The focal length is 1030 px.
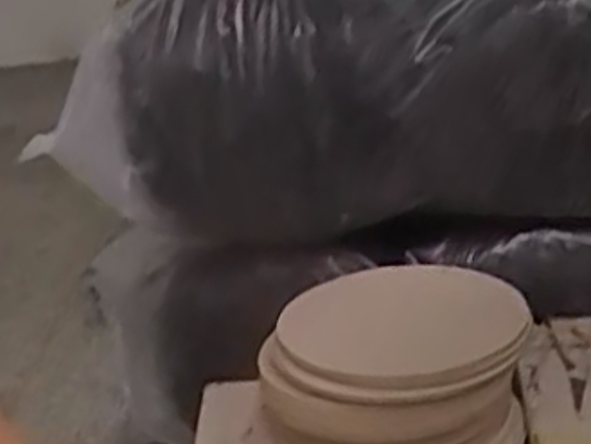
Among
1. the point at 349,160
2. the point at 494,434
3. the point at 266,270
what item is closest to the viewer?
the point at 494,434

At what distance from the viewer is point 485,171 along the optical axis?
27.03 inches

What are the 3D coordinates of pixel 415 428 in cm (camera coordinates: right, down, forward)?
(6.4, 11.0, 54.1)

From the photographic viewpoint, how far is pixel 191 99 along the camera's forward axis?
2.158ft

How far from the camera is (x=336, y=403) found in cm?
54.7

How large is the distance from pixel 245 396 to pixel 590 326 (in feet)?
0.76

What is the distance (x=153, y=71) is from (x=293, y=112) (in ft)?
0.31

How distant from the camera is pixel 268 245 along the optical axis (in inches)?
27.24

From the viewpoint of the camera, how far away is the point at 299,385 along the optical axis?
56.4 centimetres

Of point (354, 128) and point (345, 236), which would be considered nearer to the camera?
point (354, 128)

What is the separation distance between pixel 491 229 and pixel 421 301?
7.8cm

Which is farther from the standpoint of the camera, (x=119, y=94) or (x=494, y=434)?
(x=119, y=94)

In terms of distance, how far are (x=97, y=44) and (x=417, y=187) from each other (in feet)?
0.71

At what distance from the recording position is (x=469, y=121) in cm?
64.1

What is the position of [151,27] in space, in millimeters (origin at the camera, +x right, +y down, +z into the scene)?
(-92, -125, 686)

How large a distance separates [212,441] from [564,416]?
0.705 ft

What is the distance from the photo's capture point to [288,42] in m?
0.66

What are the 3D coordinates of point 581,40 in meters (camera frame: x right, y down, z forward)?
(0.164, -0.105, 0.592)

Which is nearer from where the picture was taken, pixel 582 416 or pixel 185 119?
pixel 582 416

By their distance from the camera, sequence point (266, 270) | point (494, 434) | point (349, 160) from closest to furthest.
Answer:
point (494, 434) → point (349, 160) → point (266, 270)

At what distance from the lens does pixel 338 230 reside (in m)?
0.69

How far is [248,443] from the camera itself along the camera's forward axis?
64.1cm

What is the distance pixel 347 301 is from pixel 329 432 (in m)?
0.16
